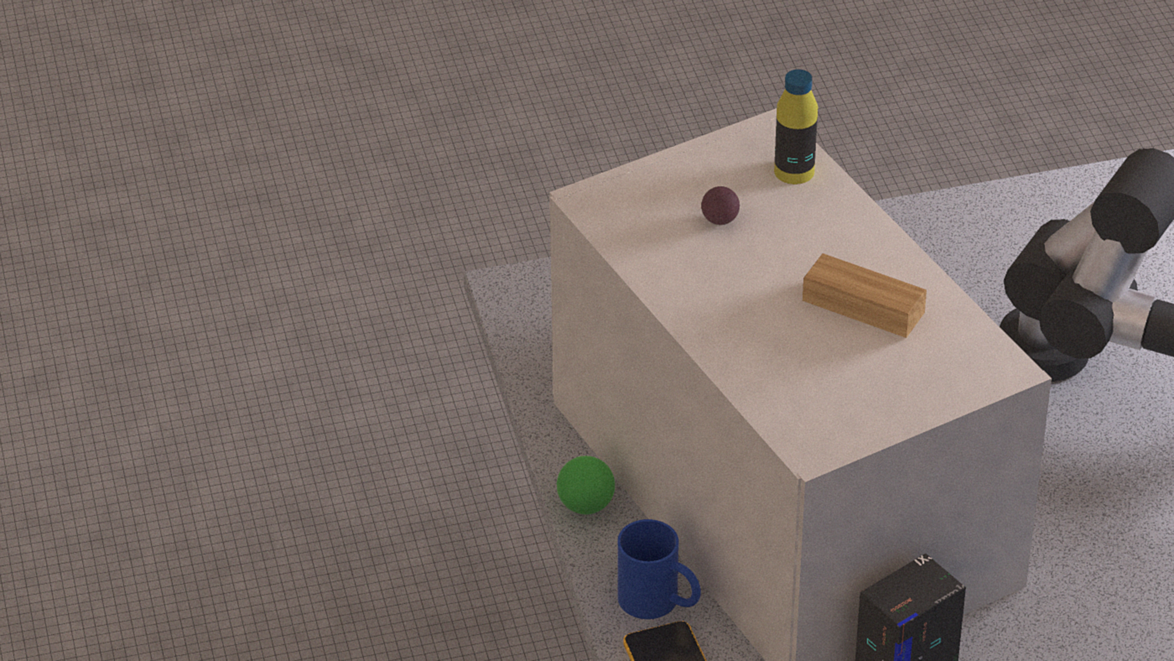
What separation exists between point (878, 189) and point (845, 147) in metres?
0.119

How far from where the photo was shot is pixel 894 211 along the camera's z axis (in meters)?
4.135

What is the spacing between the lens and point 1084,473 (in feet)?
12.427

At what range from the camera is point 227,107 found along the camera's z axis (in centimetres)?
553.5

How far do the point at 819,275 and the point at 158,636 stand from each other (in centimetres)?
150.2

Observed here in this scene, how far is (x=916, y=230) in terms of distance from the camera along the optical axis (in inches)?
161.76

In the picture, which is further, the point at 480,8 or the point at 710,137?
the point at 480,8

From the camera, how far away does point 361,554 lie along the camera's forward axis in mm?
4763

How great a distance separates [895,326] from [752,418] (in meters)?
0.202

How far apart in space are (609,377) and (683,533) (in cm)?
19.6

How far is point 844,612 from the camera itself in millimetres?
3506

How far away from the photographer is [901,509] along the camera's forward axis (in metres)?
3.445

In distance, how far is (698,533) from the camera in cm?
362.1

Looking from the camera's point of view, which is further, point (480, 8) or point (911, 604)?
point (480, 8)

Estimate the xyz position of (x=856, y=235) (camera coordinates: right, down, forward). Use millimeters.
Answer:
(297, -105, 3616)

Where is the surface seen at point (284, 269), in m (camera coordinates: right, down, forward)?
(-0.481, -0.097, 5.227)

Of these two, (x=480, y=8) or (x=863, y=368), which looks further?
(x=480, y=8)

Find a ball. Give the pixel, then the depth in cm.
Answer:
[585, 485], 369.8 cm
